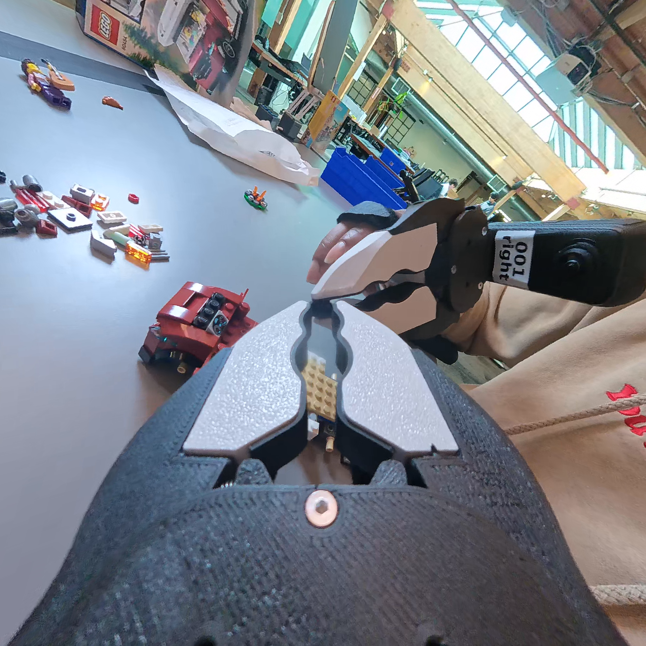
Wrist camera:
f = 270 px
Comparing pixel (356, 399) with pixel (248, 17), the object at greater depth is pixel (248, 17).
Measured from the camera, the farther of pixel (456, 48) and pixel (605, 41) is pixel (456, 48).
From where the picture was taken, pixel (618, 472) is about 0.17 metres away.
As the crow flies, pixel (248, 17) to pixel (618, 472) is 0.74 metres.
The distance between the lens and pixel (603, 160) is 4.66 metres.
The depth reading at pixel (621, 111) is 3.61 metres.
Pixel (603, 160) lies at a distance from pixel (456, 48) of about 3.26 metres.
